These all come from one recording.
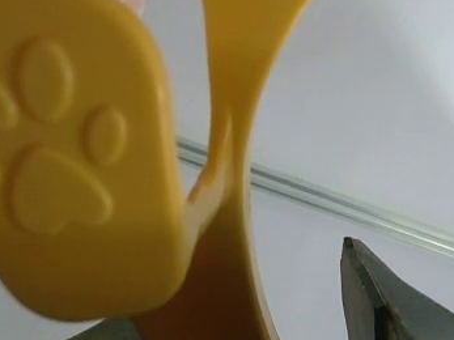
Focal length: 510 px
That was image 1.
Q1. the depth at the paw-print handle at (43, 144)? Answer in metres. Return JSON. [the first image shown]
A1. {"result_m": 0.050}

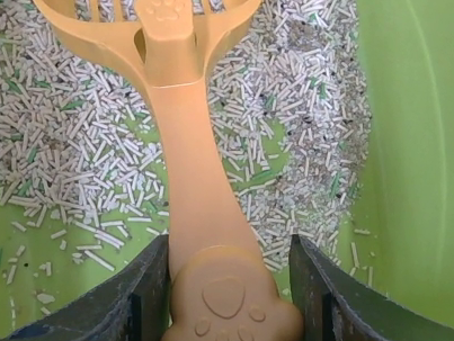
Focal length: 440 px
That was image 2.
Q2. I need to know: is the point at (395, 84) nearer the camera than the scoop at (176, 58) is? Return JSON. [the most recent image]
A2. {"result": false}

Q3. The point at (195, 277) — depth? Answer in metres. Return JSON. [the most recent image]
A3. {"result_m": 0.122}

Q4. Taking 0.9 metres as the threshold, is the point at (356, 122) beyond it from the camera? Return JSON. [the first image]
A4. {"result": false}

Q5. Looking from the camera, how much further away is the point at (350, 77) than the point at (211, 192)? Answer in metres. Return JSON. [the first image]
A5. {"result_m": 0.571}

